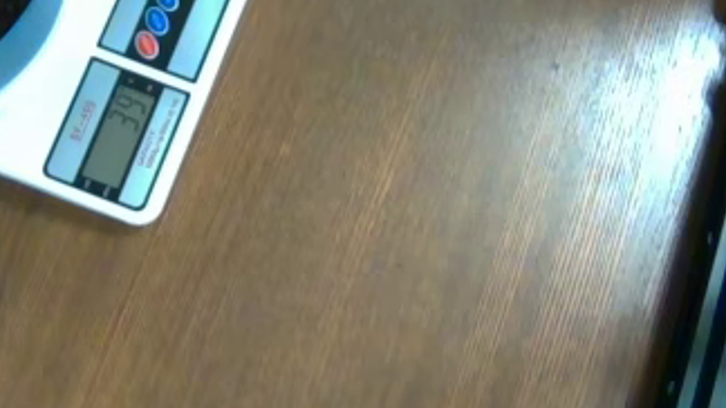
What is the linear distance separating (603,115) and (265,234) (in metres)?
0.188

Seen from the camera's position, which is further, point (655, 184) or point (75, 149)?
point (655, 184)

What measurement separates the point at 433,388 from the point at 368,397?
0.032m

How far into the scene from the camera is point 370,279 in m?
0.376

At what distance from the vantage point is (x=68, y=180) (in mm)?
348

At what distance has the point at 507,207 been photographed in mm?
393

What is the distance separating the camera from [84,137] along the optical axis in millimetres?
354

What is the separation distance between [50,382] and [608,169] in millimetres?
306

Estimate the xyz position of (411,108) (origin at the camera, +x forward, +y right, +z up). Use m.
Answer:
(0.399, 0.024, 0.051)

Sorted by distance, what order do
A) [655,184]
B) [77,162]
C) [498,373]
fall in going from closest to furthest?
1. [77,162]
2. [498,373]
3. [655,184]

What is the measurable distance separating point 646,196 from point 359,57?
0.535 feet

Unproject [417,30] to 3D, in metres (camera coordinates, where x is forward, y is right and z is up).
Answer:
(0.410, 0.028, 0.095)

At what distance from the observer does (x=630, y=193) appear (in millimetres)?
403

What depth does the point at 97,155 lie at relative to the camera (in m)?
0.354

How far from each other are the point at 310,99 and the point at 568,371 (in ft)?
0.616

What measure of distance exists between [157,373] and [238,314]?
50 mm

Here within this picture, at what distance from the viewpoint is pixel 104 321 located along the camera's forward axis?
0.354m

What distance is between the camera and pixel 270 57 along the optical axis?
397 millimetres

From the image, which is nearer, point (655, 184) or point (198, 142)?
point (198, 142)

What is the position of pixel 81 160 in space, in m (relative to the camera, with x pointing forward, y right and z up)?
(0.351, -0.142, 0.022)

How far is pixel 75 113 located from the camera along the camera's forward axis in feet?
1.164

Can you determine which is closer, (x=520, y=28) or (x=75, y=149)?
(x=75, y=149)

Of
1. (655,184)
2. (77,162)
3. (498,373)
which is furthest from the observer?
(655,184)
